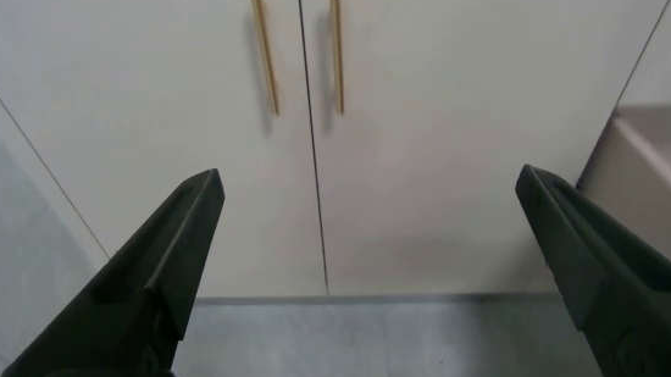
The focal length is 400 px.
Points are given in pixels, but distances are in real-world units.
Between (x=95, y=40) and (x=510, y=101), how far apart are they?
49.0 cm

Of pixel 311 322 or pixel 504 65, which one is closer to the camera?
pixel 504 65

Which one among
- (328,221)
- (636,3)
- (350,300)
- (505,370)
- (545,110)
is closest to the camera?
(636,3)

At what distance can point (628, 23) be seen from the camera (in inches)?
17.18

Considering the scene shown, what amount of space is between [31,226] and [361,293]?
552 mm

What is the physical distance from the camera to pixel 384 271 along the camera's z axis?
73.8 cm

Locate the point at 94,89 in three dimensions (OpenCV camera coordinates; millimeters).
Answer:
(-289, -118, 483)

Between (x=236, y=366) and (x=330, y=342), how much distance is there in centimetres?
19.1

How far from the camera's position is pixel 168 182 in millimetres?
582

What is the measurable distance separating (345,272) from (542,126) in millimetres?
409

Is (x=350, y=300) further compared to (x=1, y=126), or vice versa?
(x=350, y=300)

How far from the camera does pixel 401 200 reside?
0.617m

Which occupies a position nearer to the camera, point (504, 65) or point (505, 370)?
point (504, 65)

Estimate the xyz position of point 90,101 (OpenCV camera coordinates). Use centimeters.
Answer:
(-30.0, -10.6, 49.5)

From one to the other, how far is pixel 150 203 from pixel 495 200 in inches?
20.91

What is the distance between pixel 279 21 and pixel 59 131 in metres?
0.329

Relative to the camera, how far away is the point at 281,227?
652mm

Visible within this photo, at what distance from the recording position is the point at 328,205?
0.620m

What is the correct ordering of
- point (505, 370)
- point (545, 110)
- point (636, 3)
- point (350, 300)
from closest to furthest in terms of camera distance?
1. point (636, 3)
2. point (545, 110)
3. point (505, 370)
4. point (350, 300)

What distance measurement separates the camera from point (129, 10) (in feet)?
1.385

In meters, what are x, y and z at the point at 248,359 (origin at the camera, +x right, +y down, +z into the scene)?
(-0.175, 0.342, 0.793)

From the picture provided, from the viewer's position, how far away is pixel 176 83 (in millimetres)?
479

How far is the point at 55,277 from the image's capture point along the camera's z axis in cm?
62.0
